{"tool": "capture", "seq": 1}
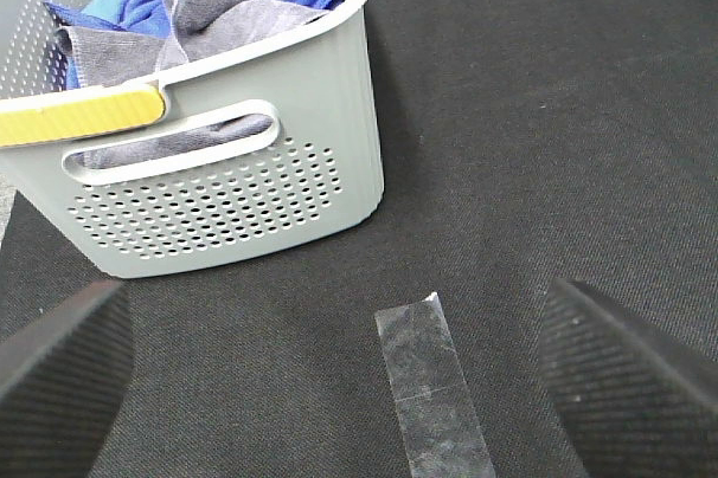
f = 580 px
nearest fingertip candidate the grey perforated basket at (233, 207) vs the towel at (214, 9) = The grey perforated basket.
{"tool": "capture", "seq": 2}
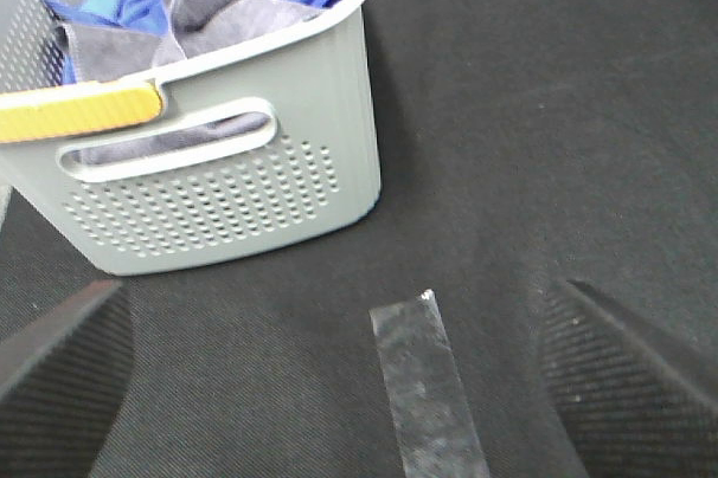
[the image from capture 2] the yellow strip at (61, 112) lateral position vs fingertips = Left by 13.3 cm.
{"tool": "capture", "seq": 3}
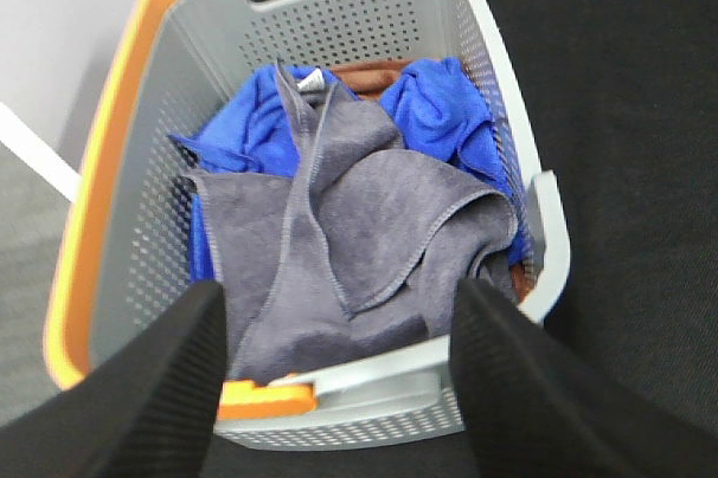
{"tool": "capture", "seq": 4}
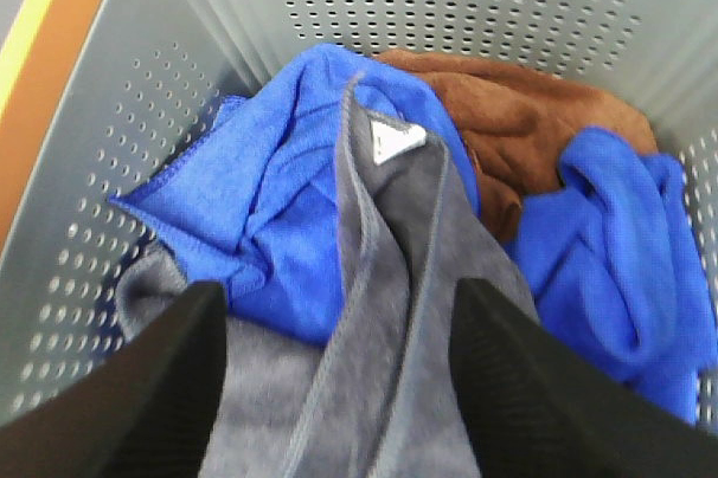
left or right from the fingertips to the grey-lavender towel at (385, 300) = Right.
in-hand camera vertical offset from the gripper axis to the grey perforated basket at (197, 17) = Up by 4.1 cm.
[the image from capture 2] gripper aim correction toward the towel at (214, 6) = Left by 9.0 cm, then up by 2.8 cm.
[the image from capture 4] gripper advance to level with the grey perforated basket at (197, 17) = 18.5 cm.
